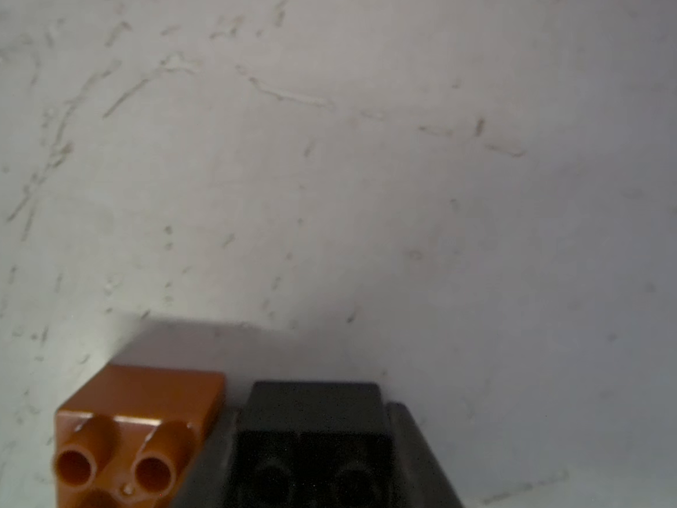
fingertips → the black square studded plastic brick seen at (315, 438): 18mm.
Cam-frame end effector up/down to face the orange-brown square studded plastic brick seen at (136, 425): Up.
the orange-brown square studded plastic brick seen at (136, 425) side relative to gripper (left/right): Left.
